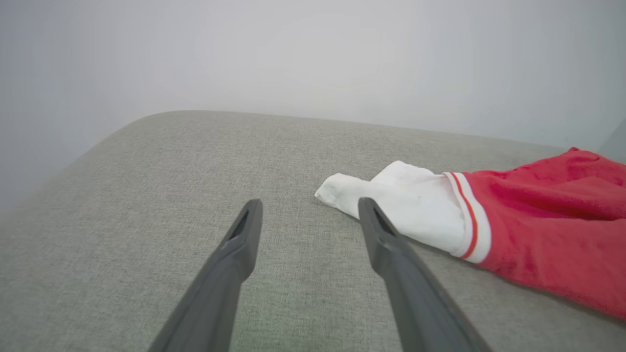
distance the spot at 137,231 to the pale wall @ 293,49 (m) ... 0.396
